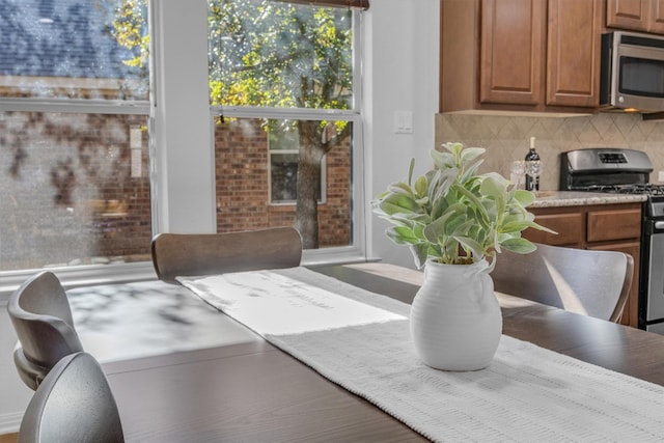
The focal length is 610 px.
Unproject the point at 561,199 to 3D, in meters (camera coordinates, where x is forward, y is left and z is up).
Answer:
(3.10, -1.16, 0.11)

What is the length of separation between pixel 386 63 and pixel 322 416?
2585 mm

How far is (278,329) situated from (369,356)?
0.72 ft

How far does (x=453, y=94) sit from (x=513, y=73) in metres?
0.33

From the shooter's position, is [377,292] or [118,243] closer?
[377,292]

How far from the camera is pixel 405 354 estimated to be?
94 cm

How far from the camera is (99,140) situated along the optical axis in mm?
2578

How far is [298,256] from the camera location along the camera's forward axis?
1.86 metres

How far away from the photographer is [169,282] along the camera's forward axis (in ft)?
5.16

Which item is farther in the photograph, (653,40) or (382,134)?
(653,40)

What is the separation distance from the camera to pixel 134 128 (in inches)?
104

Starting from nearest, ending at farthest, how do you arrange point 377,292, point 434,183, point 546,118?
point 434,183, point 377,292, point 546,118

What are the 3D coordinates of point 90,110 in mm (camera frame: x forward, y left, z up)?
(2541, 1000, 460)

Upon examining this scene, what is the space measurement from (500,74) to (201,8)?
5.14ft

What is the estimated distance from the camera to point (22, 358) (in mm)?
846

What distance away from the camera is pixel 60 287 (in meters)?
1.11

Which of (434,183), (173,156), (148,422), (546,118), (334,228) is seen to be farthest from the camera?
(546,118)

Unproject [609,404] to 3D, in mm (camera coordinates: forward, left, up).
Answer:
(734, -332, -219)

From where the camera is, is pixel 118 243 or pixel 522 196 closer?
pixel 522 196

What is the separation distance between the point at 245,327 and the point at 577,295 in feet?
2.46

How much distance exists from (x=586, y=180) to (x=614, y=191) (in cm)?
30

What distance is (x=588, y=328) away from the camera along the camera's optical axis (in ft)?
3.57

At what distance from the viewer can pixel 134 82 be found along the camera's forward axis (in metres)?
2.62
